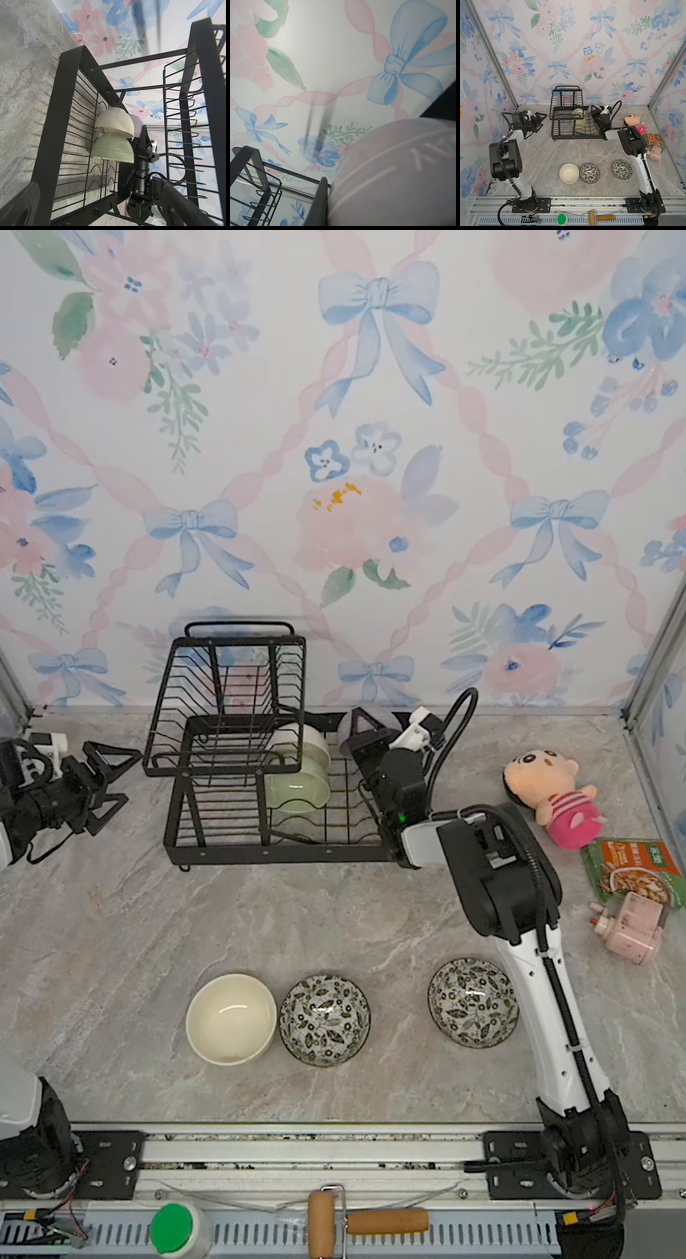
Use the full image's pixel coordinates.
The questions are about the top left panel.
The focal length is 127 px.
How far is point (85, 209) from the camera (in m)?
0.267
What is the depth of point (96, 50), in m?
0.378
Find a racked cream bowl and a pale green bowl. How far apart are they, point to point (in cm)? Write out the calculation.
Racked cream bowl: pixel (114, 122), depth ≈ 30.3 cm
Pale green bowl: pixel (112, 148), depth ≈ 28.6 cm
Gap in the image plane ≈ 5.6 cm
Depth gap = 30.3 - 28.6 = 1.7 cm
Distance = √(gap in the image plane² + depth gap²) = √(5.6² + 1.7²) = 5.9 cm
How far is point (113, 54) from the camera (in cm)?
39.0
